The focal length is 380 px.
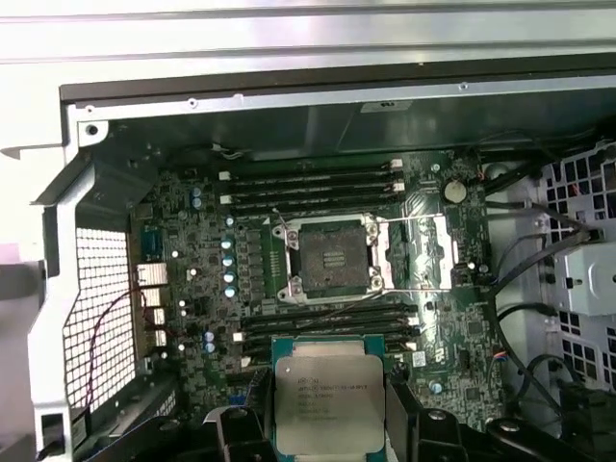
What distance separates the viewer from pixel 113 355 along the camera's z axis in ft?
0.837

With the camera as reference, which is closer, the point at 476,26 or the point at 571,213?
the point at 571,213

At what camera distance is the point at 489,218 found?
0.363m

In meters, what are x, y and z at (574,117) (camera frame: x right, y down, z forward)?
(0.190, -0.084, 0.269)

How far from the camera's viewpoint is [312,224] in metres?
0.338

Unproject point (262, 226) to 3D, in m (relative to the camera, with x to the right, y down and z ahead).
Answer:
(-0.039, -0.008, 0.338)

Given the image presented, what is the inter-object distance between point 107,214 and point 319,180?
0.171 metres

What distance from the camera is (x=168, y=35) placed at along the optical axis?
1.175 feet

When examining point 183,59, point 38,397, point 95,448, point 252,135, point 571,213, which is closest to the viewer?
point 38,397

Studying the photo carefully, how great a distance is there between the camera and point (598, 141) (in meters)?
0.300

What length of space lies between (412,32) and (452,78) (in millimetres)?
216

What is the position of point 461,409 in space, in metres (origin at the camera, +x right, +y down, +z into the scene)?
(0.138, 0.155, 0.338)

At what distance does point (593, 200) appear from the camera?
302 millimetres

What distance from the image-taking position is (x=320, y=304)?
0.336m

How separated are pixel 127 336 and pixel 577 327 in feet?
1.227

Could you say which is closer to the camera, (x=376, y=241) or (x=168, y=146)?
(x=168, y=146)

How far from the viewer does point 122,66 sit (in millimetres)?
354

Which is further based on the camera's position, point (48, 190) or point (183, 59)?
point (183, 59)

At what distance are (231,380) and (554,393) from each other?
302 mm

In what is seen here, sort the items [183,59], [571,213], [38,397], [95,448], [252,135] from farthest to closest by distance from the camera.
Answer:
[183,59] → [571,213] → [252,135] → [95,448] → [38,397]

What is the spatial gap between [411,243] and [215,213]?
177mm

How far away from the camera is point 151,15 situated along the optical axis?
358mm

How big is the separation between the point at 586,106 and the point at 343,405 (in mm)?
238
